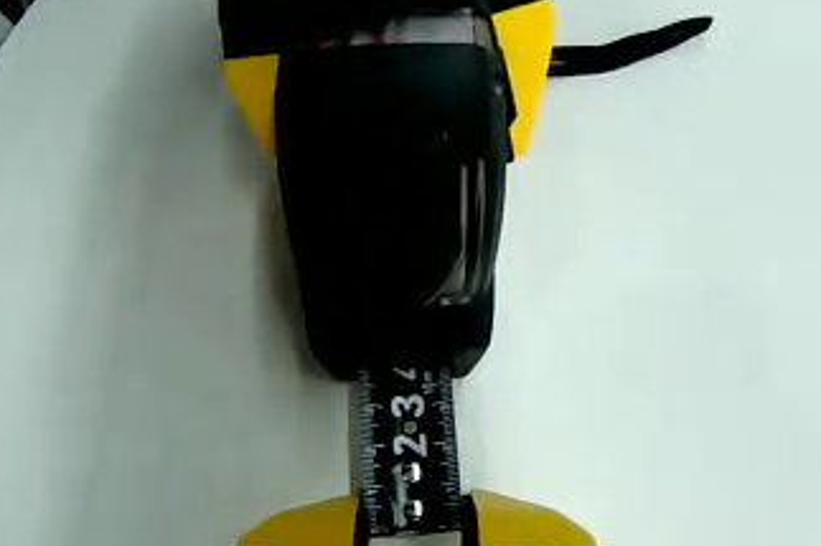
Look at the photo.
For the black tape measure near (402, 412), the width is 2.3 centimetres.
